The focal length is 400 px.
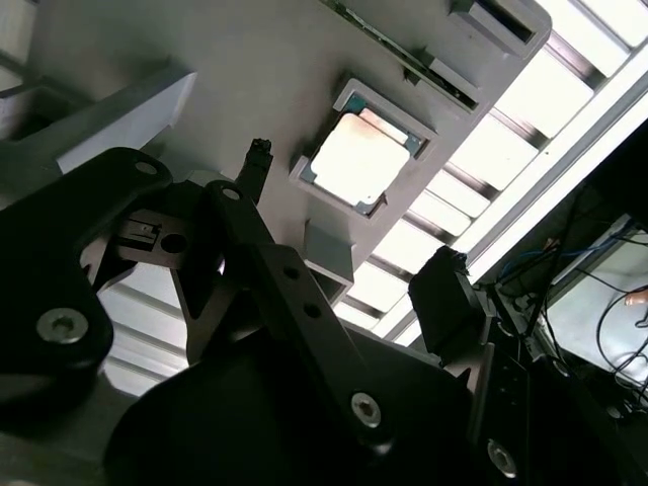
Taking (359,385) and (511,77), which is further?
(511,77)

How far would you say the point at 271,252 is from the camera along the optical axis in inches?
3.51

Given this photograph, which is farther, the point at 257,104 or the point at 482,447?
the point at 257,104

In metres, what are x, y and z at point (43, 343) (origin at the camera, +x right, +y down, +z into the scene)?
(-0.038, 0.014, 0.054)

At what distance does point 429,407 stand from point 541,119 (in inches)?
8.12

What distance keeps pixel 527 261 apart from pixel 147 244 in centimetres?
132.2

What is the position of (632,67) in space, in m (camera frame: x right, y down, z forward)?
(0.164, -0.092, 0.210)

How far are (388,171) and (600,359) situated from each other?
154.1 centimetres

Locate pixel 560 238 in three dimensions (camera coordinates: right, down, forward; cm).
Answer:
(69.0, -0.8, 115.6)

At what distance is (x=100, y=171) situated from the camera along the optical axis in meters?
0.09

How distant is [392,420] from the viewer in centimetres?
6.4

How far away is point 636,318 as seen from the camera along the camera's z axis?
125.6 cm

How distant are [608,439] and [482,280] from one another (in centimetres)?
136.4

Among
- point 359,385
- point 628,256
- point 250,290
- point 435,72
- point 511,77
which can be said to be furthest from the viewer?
point 628,256

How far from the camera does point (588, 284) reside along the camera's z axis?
1.17 meters

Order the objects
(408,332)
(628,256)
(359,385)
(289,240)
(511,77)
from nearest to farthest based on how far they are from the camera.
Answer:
(359,385), (511,77), (289,240), (408,332), (628,256)

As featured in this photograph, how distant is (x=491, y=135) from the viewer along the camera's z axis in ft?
0.76

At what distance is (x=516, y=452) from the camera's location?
0.07 metres

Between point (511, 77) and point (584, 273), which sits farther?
point (584, 273)

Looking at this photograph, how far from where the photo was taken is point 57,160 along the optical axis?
0.10 m

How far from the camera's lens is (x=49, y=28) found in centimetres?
19.7

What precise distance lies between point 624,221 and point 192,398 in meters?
1.14

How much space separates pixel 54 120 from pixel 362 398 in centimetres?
22.8
